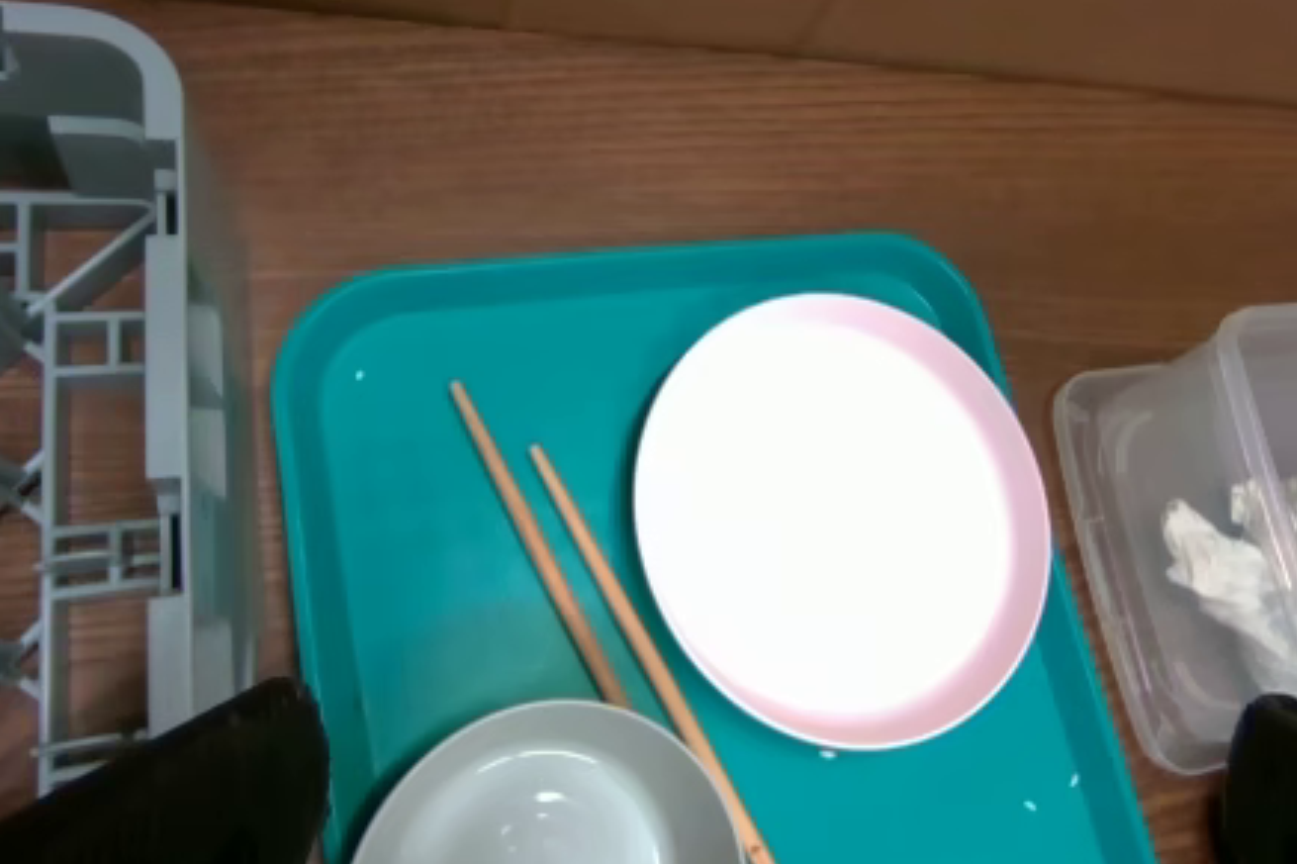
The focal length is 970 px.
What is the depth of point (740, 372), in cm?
40.3
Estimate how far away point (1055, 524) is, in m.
0.453
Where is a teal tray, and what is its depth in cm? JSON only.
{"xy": [974, 823], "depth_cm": 38.9}
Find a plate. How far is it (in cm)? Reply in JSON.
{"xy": [844, 512], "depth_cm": 40.8}
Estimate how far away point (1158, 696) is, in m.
0.439
